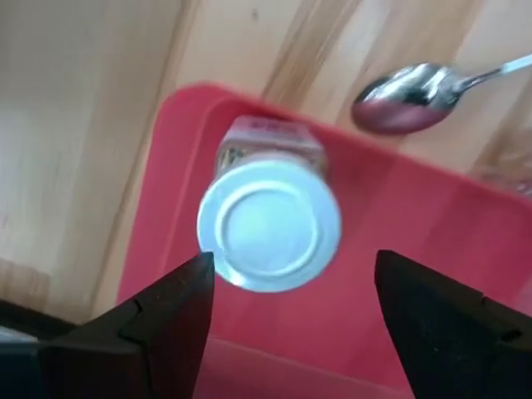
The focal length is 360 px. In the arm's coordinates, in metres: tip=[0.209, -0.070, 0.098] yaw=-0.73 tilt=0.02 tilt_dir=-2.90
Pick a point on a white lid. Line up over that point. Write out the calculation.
White lid: pixel (268, 225)
Going straight down, the gripper lands at: (294, 261)
Offset right in the picture ≈ -0.008 m
Offset up in the picture ≈ 0.012 m
Picture right, in the arm's axes = (cos(yaw), sin(yaw)) = (cos(-0.73), sin(-0.73)) = (0.745, -0.667)
Picture up, in the arm's axes = (-sin(yaw), cos(yaw)) = (0.667, 0.745)
Move = offset right * picture right + offset up * picture up = -0.008 * (0.745, -0.667) + 0.012 * (0.667, 0.745) = (0.002, 0.014) m
New position = tip + move = (0.209, -0.070) + (0.002, 0.014) = (0.211, -0.056) m
Length of the move = sqrt(0.002^2 + 0.014^2) = 0.014 m
Already lined up (within 0.02 m)? 0.014 < 0.02, so yes
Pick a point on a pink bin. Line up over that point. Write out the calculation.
Pink bin: pixel (426, 232)
Going straight down, the gripper lands at: (294, 261)
Offset right in the picture ≈ 0.093 m
Offset up in the picture ≈ -0.042 m, after correcting for the viewing angle (in raw pixels, the point is above the landing spot)
Picture right, in the arm's axes = (cos(yaw), sin(yaw)) = (cos(-0.73), sin(-0.73)) = (0.745, -0.667)
Picture up, in the arm's axes = (-sin(yaw), cos(yaw)) = (0.667, 0.745)
Move = offset right * picture right + offset up * picture up = 0.093 * (0.745, -0.667) + (-0.042) * (0.667, 0.745) = (0.041, -0.093) m
New position = tip + move = (0.209, -0.070) + (0.041, -0.093) = (0.250, -0.163) m
Length of the move = sqrt(0.041^2 + (-0.093)^2) = 0.102 m
Already lined up (within 0.02 m)? 0.102 >= 0.02, so no
